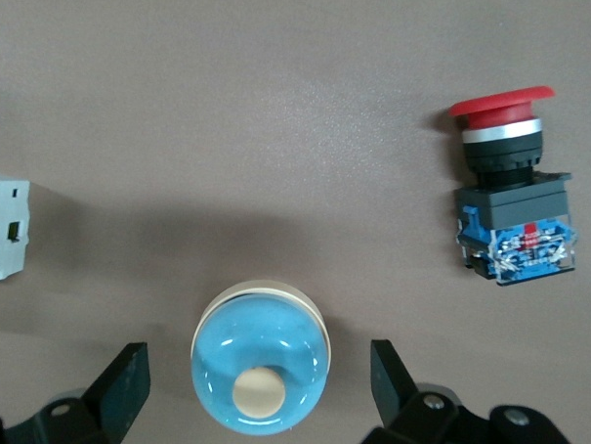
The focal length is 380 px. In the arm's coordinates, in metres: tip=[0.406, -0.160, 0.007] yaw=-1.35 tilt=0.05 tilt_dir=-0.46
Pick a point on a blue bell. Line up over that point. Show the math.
Blue bell: pixel (261, 371)
Going straight down, the gripper lands at: (259, 348)
Offset right in the picture ≈ 0.001 m
Offset up in the picture ≈ 0.001 m
Picture right, in the arm's axes = (cos(yaw), sin(yaw)) = (cos(-1.35), sin(-1.35)) = (0.219, -0.976)
Picture up, in the arm's axes = (-sin(yaw), cos(yaw)) = (0.976, 0.219)
Move = offset right × picture right + offset up × picture up = 0.001 × (0.219, -0.976) + 0.001 × (0.976, 0.219) = (0.001, -0.001) m
Goal = tip + move = (0.406, -0.160) + (0.001, -0.001) = (0.407, -0.161) m
Distance to move = √(0.001² + (-0.001)²) = 0.001 m
Lined up already (within 0.02 m)? 0.001 < 0.02, so yes
